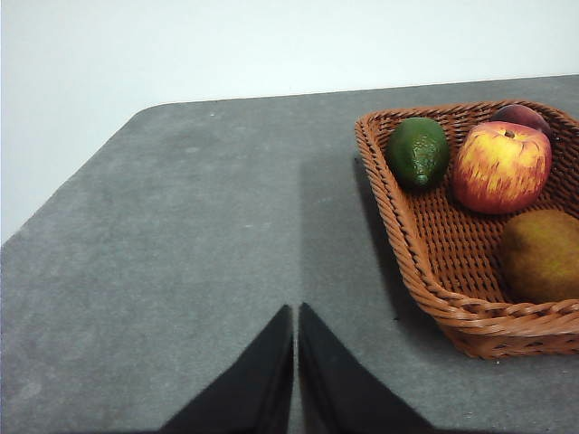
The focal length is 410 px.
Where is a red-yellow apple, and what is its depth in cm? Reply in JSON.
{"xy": [503, 158], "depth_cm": 30.2}
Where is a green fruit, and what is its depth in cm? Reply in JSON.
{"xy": [417, 153], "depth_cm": 35.2}
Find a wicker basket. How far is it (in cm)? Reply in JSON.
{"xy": [445, 244], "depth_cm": 31.5}
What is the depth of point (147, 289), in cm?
30.7
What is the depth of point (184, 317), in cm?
28.1
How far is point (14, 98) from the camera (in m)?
0.693
